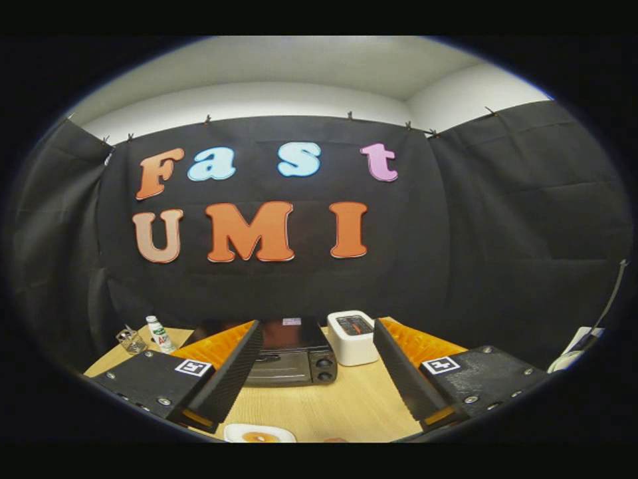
**What's the distance from my viewpoint to the spot at <453, 322>? In meters, please. Round it.**
Approximately 0.90 metres.

**I'd like to know which is nearer the camera: the spot at <351, 398> or the spot at <177, 205>.**
The spot at <351, 398>.

**How far from the spot at <351, 398> is the spot at <177, 205>? In meters, please. Round it.**
Approximately 1.04 metres.

**If I drew a straight line from the spot at <379, 177> to the spot at <131, 269>, how long would it be? In meters, please. Round it.**
Approximately 1.31 metres.

**Please tell me the depth of the spot at <131, 269> as seen from the camera. In meters, please. Round it.**
Approximately 0.77 metres.

**Who's closer to the camera, the spot at <379, 177> or the spot at <345, 406>?**
The spot at <345, 406>.

